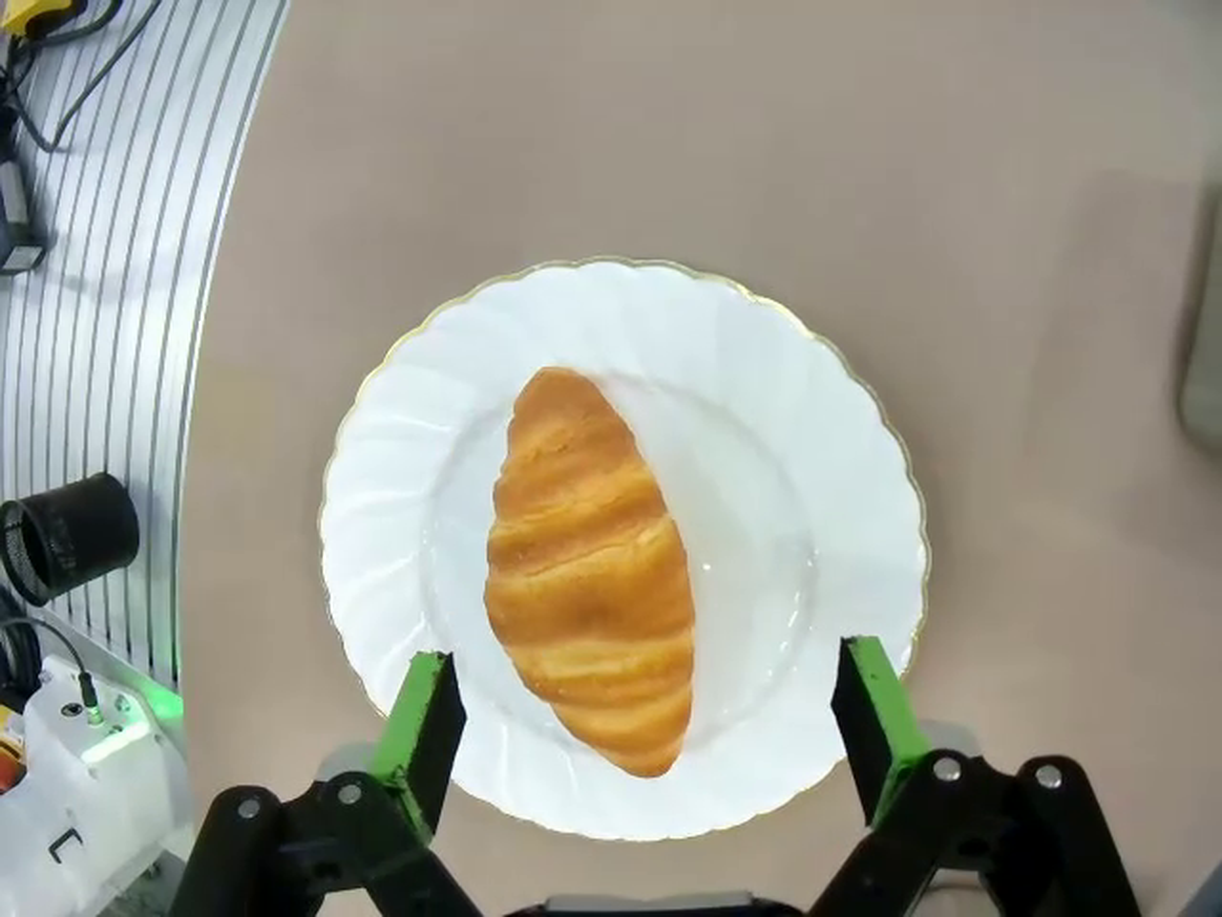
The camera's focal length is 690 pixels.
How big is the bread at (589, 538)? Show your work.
True size ≈ 12.2 cm
Edge pixels: (589, 381), (589, 744)
Size in the image = 744 - 381 = 363 px
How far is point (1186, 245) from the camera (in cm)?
18.5
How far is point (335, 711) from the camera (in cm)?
28.7
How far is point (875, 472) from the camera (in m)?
0.214
